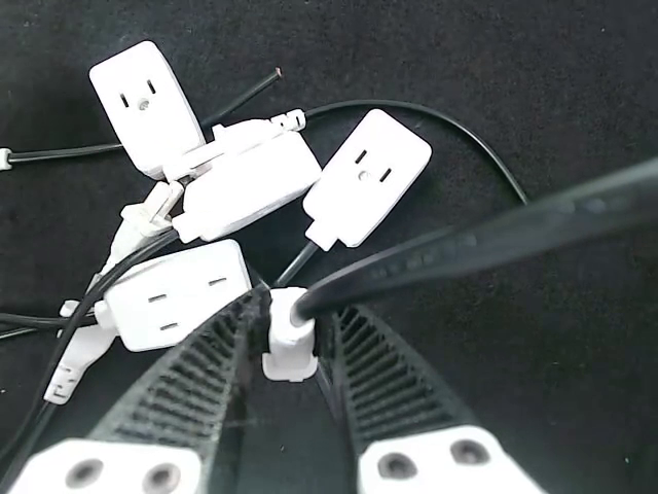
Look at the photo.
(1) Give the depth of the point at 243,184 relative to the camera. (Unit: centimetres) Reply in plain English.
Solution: From the viewpoint of this photo, the point at 243,184 is 16.8cm away.
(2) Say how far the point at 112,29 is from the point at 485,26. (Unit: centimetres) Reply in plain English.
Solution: The 3D distance between the point at 112,29 and the point at 485,26 comes to 17.2cm.
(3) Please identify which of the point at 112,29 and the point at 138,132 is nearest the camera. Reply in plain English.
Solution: Of the point at 138,132 and the point at 112,29, the one nearer the lens is the point at 138,132.
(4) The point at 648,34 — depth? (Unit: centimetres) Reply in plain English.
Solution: Looking through the camera, the point at 648,34 is about 20.4cm away.
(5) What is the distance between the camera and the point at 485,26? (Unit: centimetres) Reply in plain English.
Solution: The distance from the camera to the point at 485,26 comes out to 20.9cm.
